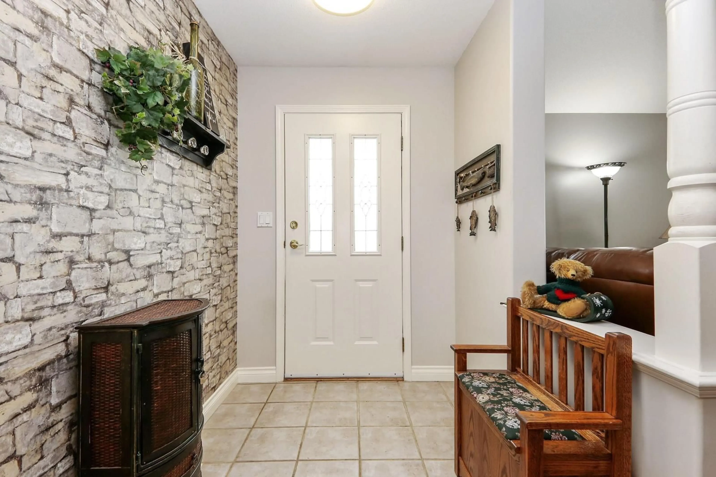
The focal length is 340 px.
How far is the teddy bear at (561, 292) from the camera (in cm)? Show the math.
Endpoints: (521, 293), (585, 293)
Actual size ≈ 27.2 cm
Size in the image = 585 - 521 = 64 px
Depth = focal length · actual size / size in the image = 340 · 27.2 / 64 = 144.5 cm
